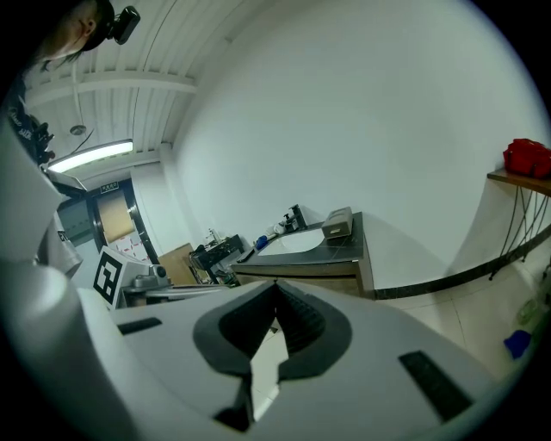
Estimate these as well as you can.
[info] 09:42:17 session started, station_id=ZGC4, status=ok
**Pick the nearer of the surface at (218, 173) and the box near (338, 222).**
The box near (338, 222).

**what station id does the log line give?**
the station id in the log line is ZGC4.

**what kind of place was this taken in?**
an indoor room with white walls

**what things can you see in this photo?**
there's a gripper, a counter with a sink and a box on it, a red item on a small table, a ceiling light, a black and white marker and part of a person.

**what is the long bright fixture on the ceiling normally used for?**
lighting the room

**For the log: distance between the box near (338, 222) and the surface at (189, 185)?**
Roughly 219.3 centimeters.

**what is distance between the surface at (246, 159) and the surface at (218, 173)**
Roughly 47.7 centimeters.

**Find the distance between the surface at (318, 149) and the camera.**
Roughly 73.1 centimeters.

